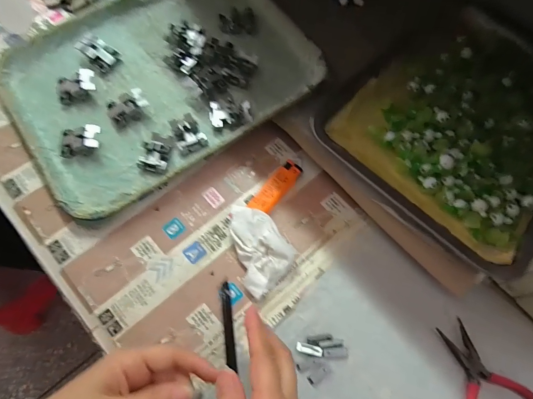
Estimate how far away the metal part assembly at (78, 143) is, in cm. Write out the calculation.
Endpoints: (60, 143), (99, 143)
Real size ≈ 4.4 cm
Apparent size = 99 - 60 = 39 px
Focal length ≈ 310 px
Distance from the camera = focal length · real size / apparent size = 310 · 4.4 / 39 = 35.0 cm
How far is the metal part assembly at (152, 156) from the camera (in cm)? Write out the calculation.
Endpoints: (153, 139), (153, 173)
Real size ≈ 3.8 cm
Apparent size = 173 - 139 = 34 px
Distance from the camera = focal length · real size / apparent size = 310 · 3.8 / 34 = 34.6 cm
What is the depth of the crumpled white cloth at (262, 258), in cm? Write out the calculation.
Endpoints: (231, 210), (283, 279)
Real size ≈ 8.9 cm
Apparent size = √((283 - 231)² + (279 - 210)²) = 86 px
Distance from the camera = focal length · real size / apparent size = 310 · 8.9 / 86 = 32.1 cm
